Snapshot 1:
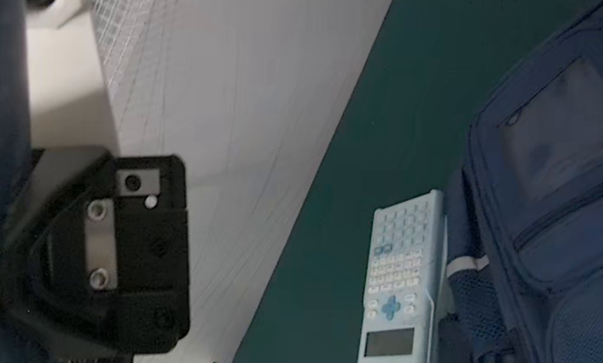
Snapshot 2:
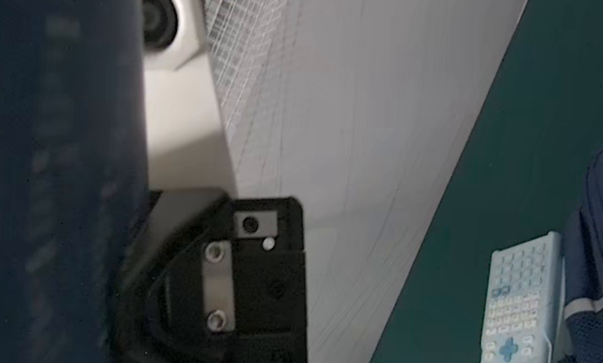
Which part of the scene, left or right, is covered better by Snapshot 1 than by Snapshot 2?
right
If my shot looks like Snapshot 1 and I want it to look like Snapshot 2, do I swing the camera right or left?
left
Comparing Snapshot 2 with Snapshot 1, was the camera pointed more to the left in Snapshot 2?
yes
